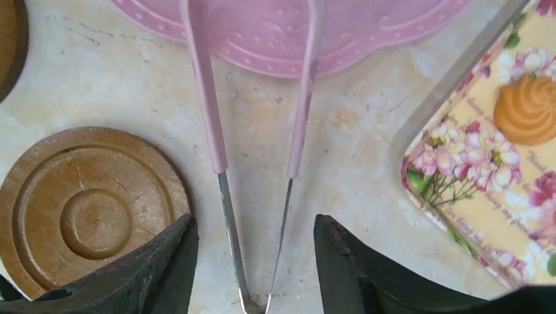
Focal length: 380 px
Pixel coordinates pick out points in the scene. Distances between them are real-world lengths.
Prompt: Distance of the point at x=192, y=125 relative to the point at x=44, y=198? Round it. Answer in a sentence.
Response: Taking depth into account, the point at x=44, y=198 and the point at x=192, y=125 are 9 cm apart.

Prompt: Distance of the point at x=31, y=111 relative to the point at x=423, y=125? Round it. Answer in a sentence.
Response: Taking depth into account, the point at x=423, y=125 and the point at x=31, y=111 are 23 cm apart.

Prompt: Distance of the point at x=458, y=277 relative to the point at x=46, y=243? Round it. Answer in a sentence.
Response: Taking depth into account, the point at x=46, y=243 and the point at x=458, y=277 are 24 cm apart.

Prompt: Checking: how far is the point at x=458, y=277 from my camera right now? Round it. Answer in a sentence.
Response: From where the picture was taken, the point at x=458, y=277 is about 23 cm away.

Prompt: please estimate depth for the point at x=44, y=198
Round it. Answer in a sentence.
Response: The camera is separated from the point at x=44, y=198 by 21 cm.

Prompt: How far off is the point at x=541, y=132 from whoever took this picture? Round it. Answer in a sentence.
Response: The photo places the point at x=541, y=132 at a depth of 22 cm.

